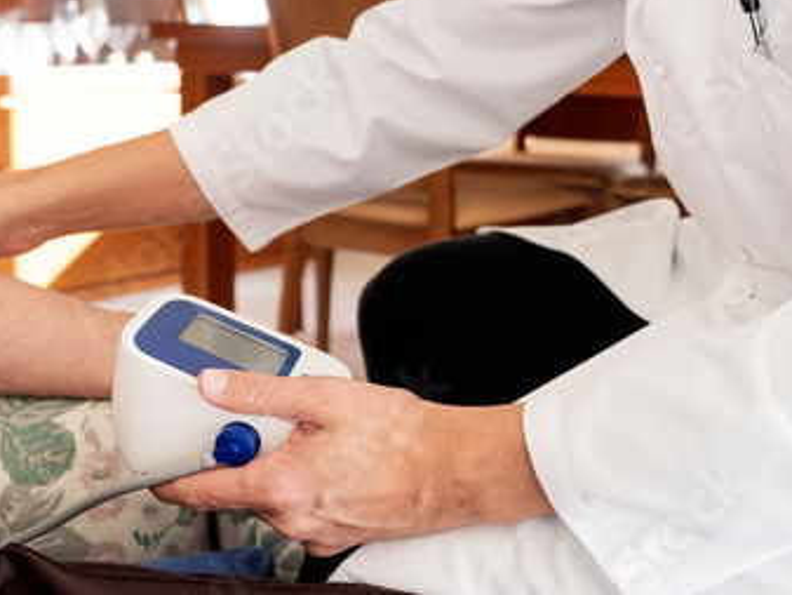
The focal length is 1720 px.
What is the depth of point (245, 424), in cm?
98.5
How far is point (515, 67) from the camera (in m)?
1.307
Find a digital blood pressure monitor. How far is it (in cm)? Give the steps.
Location: (175, 372)
Edges: (113, 412), (301, 342)
Size in pixels = sqrt((301 - 113)**2 + (412 - 342)**2) = 201 px
Actual size ~ 11.8 cm
Distance from the camera = focal length * actual size / size in pixels = 1720 * 11.8 / 201 = 101.0 cm
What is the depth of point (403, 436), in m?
0.970
